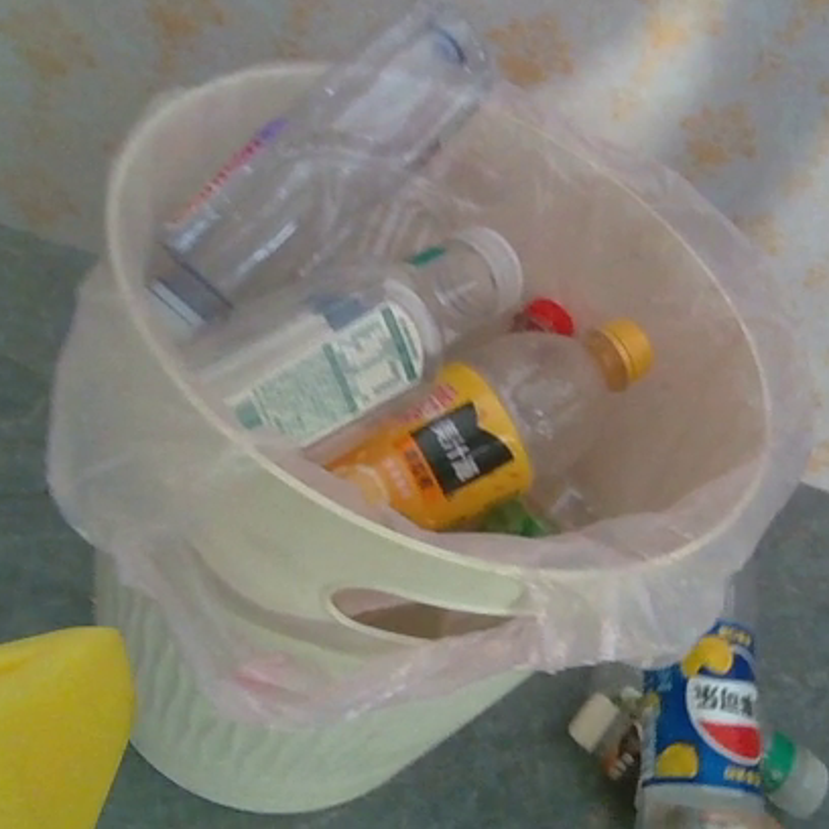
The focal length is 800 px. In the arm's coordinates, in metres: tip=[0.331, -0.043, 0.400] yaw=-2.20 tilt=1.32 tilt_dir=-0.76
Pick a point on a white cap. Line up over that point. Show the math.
White cap: at (598, 714)
Spot straight below the gripper: below the image
Gap right in the image ≈ 0.227 m
Gap up in the image ≈ 0.173 m
Image right, in the arm's axes = (cos(yaw), sin(yaw)) = (cos(-2.20), sin(-2.20)) = (-0.589, -0.808)
Image up, in the arm's axes = (-sin(yaw), cos(yaw)) = (0.808, -0.589)
Move = gap right · image right + gap up · image up = 0.227 · (-0.589, -0.808) + 0.173 · (0.808, -0.589) = (0.006, -0.285) m
New position = tip + move = (0.331, -0.043) + (0.006, -0.285) = (0.337, -0.328) m
Distance to move = √(0.006² + (-0.285)²) = 0.285 m
Lined up to begin with (within 0.02 m)? 0.285 ≥ 0.02, so no
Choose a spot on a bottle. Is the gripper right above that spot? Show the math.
Bottle: at (508, 415)
Spot straight below the gripper: below the image
Gap right in the image ≈ 0.058 m
Gap up in the image ≈ 0.171 m
Image right, in the arm's axes = (cos(yaw), sin(yaw)) = (cos(-2.20), sin(-2.20)) = (-0.589, -0.808)
Image up, in the arm's axes = (-sin(yaw), cos(yaw)) = (0.808, -0.589)
Move = gap right · image right + gap up · image up = 0.058 · (-0.589, -0.808) + 0.171 · (0.808, -0.589) = (0.104, -0.148) m
New position = tip + move = (0.331, -0.043) + (0.104, -0.148) = (0.435, -0.191) m
Distance to move = √(0.104² + (-0.148)²) = 0.181 m
Lined up (within 0.02 m)? 0.181 ≥ 0.02, so no
